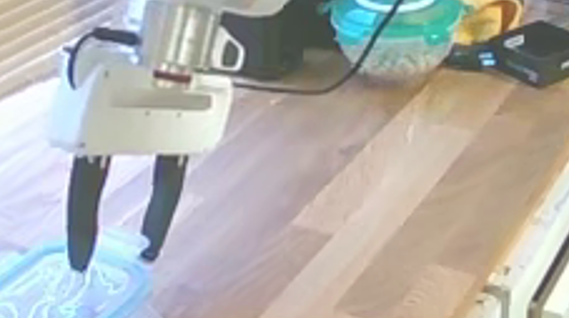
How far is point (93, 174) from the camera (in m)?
0.771
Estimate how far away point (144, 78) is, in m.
0.783
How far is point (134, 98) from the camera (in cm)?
78.3
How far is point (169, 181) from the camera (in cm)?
86.0
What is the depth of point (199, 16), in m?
0.784
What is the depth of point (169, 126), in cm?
82.6
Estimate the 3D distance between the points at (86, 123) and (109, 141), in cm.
3.3
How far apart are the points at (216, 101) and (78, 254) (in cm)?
18.2
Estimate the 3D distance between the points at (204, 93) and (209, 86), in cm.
0.8
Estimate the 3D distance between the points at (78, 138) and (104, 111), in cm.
3.0
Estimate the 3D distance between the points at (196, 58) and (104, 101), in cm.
8.7
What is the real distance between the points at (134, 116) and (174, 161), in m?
0.087
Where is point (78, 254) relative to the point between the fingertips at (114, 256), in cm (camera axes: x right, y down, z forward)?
-2.1, -0.9, -4.3
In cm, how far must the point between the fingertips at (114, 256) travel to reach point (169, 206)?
6.6
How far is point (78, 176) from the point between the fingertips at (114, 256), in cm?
9.3
